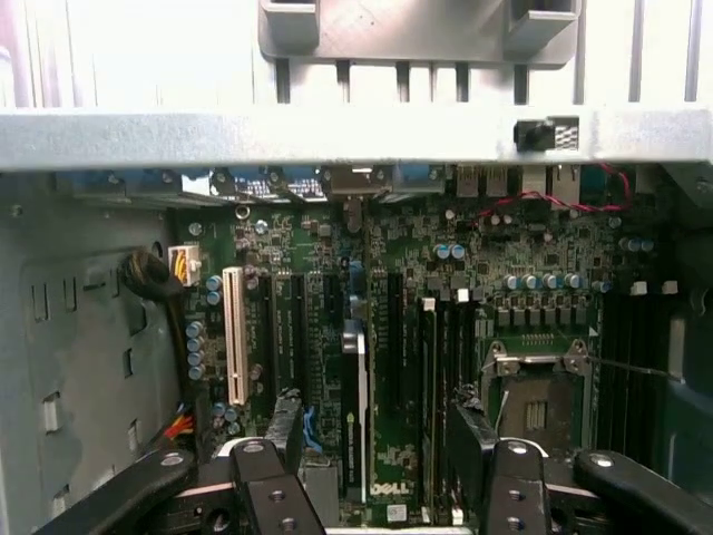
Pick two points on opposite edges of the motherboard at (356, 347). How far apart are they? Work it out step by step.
True size ≈ 27.1 cm
Edges: (187, 351), (599, 342)
Apparent size = √((599 − 187)² + (351 − 342)²) = 412 px
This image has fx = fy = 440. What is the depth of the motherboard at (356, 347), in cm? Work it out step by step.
Depth = focal length × true size / apparent size = 440 × 27.1 / 412 = 28.9 cm
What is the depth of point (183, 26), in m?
0.283
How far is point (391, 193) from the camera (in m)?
0.183
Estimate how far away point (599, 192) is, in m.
0.281
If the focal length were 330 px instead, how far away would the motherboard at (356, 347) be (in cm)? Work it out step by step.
Depth = focal length × true size / apparent size = 330 × 27.1 / 412 = 21.7 cm
